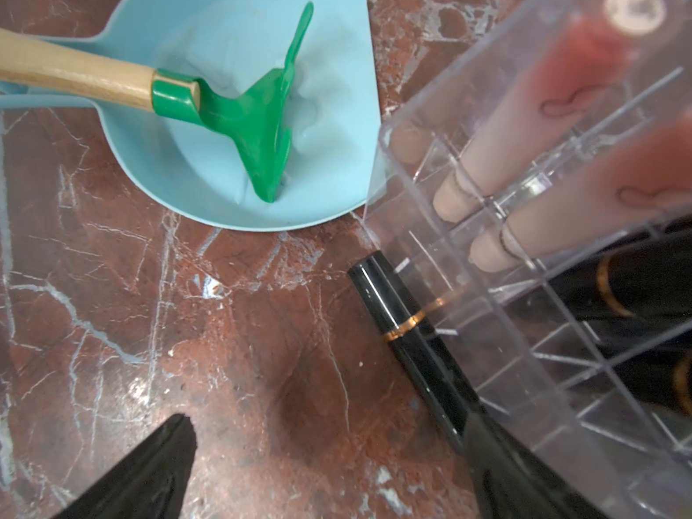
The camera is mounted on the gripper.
Question: How far ahead of your fingertips is the blue dustpan seen at x=219, y=35, counting only the way the gripper faces? Tell me briefly.
Answer: 5.5 in forward.

Question: How far ahead of your fingertips is the organizer seen at x=668, y=481, counting only the way the gripper faces? Tell me briefly.
Answer: 0.3 in forward.

Question: To point my fingers straight at the blue dustpan seen at x=219, y=35, up or down in my image? Answer in a sentence.
Answer: The gripper should go up.

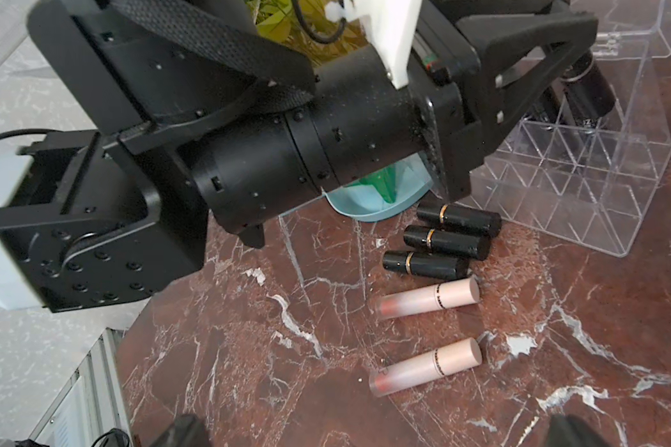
Question: How far ahead of your fingertips is the pale tube seen at x=450, y=360, counting only the way the gripper faces? Tell me briefly.
Answer: 6.5 in forward.

